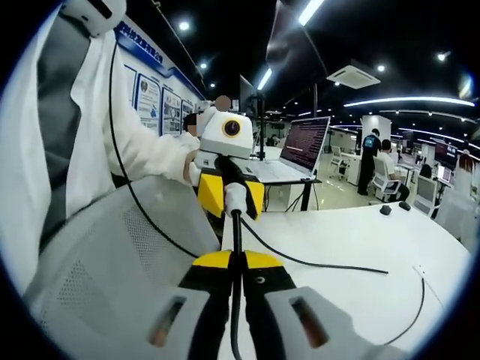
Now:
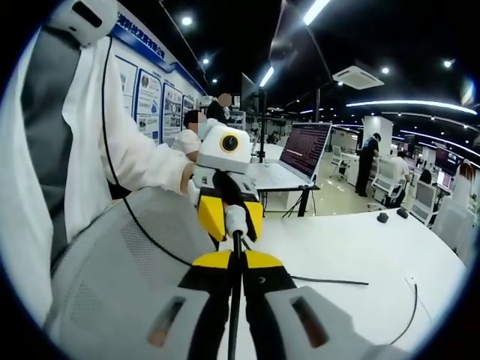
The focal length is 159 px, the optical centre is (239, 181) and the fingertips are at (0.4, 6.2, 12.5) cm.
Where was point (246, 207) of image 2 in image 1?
[247, 186]
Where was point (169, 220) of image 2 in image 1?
[172, 209]
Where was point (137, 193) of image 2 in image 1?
[140, 180]
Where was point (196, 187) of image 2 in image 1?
[197, 168]
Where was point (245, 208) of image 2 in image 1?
[246, 186]
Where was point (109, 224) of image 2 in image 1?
[111, 206]
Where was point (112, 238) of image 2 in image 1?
[113, 220]
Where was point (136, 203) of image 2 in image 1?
[140, 189]
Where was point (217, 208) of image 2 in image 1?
[217, 186]
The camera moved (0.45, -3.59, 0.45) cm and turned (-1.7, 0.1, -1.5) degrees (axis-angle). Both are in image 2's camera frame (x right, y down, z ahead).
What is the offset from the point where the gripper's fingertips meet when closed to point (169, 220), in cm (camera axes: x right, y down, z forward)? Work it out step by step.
In image 1: (172, 209)
Lens distortion: too large to triangulate
Depth by eye ~ 29.5 cm
Right of the camera ~ -14.3 cm
Down from the camera ~ 8.0 cm
From the fingertips = (right, down, depth) - fingertips = (-14.3, 8.0, 29.5) - (0.4, 6.2, 12.5) = (-14.7, 1.8, 17.0) cm
Would the fingertips close on that exact spot? no
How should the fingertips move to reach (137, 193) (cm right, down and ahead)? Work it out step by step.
In image 1: (140, 180)
Lens distortion: too large to triangulate
Depth by eye ~ 23.9 cm
Right of the camera ~ -18.1 cm
Down from the camera ~ 2.1 cm
From the fingertips = (right, down, depth) - fingertips = (-18.1, 2.1, 23.9) - (0.4, 6.2, 12.5) = (-18.5, -4.1, 11.4) cm
Would the fingertips close on that exact spot? no
